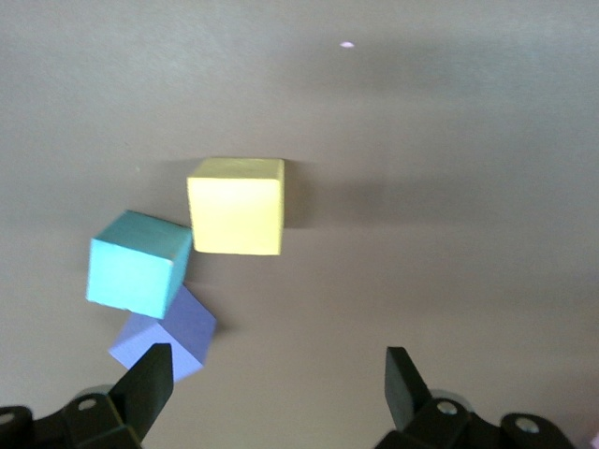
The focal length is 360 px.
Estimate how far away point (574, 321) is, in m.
0.377
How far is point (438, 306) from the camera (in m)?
0.367
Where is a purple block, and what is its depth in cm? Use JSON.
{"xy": [188, 325], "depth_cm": 33.3}
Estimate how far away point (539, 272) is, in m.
0.351
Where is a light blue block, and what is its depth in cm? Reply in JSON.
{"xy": [140, 254], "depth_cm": 27.6}
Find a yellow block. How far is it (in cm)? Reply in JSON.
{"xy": [234, 192], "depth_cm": 25.4}
